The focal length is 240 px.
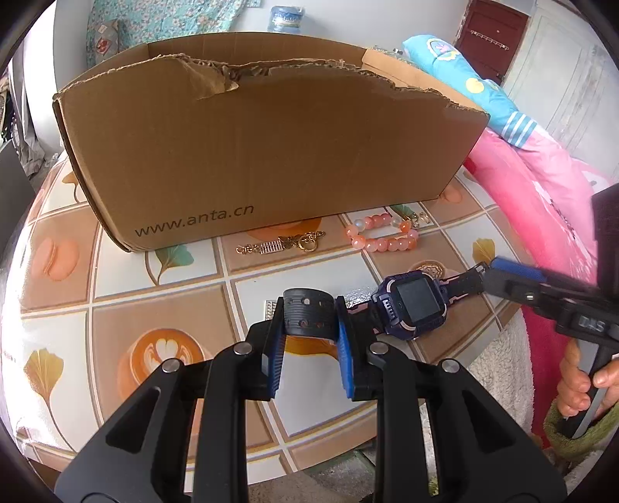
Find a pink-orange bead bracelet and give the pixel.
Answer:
[383,234]

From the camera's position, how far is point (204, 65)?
6.2cm

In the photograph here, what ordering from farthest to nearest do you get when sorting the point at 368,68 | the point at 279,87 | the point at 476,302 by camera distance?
the point at 368,68 → the point at 476,302 → the point at 279,87

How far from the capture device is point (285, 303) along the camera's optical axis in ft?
0.338

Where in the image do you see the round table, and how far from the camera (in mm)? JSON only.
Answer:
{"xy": [163, 295], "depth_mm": 118}

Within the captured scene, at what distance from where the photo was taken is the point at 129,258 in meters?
0.125

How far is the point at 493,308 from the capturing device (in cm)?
16.1

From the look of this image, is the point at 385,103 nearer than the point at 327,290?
Yes

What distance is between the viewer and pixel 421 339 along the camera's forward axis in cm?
13.5

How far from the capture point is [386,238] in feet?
0.599

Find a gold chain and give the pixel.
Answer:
(283, 243)

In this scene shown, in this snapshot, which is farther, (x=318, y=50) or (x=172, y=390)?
(x=318, y=50)

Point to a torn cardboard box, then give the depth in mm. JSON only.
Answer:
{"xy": [263, 154], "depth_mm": 112}

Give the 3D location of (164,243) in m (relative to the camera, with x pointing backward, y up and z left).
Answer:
(-0.132, 0.002, 0.095)

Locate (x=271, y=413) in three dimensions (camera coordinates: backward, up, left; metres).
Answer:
(-0.095, -0.083, 0.019)

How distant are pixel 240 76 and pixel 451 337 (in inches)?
7.64

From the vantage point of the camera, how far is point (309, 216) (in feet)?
0.565

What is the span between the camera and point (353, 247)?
0.169m

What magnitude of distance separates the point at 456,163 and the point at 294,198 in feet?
0.539

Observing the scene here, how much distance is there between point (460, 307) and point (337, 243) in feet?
0.366

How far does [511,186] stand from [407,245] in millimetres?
276

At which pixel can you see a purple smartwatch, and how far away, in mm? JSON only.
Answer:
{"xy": [413, 305], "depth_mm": 133}
